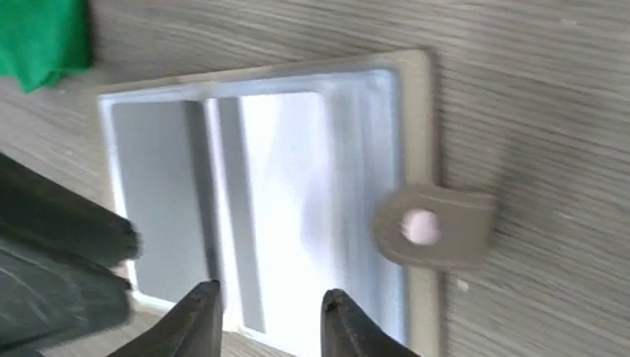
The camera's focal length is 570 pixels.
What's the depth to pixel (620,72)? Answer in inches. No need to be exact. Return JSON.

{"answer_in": 6}

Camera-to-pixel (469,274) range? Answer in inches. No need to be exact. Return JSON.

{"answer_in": 7}

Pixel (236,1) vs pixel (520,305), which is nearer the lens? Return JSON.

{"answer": "pixel (520,305)"}

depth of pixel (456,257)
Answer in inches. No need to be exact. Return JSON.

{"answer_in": 7}

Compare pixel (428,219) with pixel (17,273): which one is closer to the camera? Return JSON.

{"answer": "pixel (17,273)"}

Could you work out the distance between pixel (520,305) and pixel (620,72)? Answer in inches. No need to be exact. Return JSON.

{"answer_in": 3}

